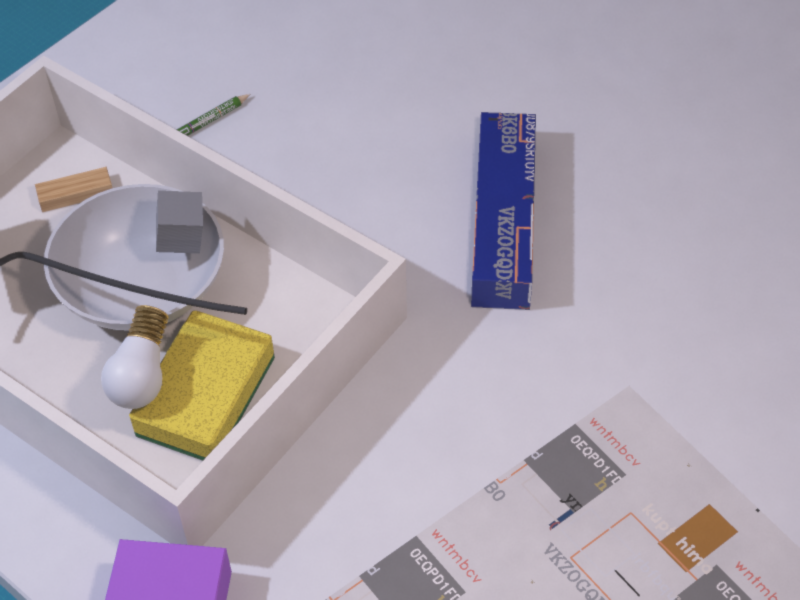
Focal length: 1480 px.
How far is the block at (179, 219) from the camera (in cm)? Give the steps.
True size ≈ 4.8 cm
Edge pixels: (178, 252), (180, 191)
Size in the image = √((180 - 178)² + (252 - 191)²) = 61 px
Distance from the camera = focal length × true size / size in the image = 1480 × 4.8 / 61 = 116.5 cm
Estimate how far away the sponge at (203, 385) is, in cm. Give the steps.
True size ≈ 10.9 cm
Edge pixels: (166, 447), (240, 325)
Size in the image = √((240 - 166)² + (447 - 325)²) = 143 px
Distance from the camera = focal length × true size / size in the image = 1480 × 10.9 / 143 = 112.8 cm
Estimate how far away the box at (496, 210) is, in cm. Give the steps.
True size ≈ 4.6 cm
Edge pixels: (476, 209), (533, 212)
Size in the image = √((533 - 476)² + (212 - 209)²) = 57 px
Distance from the camera = focal length × true size / size in the image = 1480 × 4.6 / 57 = 119.4 cm
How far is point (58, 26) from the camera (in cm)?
226.4
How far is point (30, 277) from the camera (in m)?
1.20
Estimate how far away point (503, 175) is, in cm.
121.2
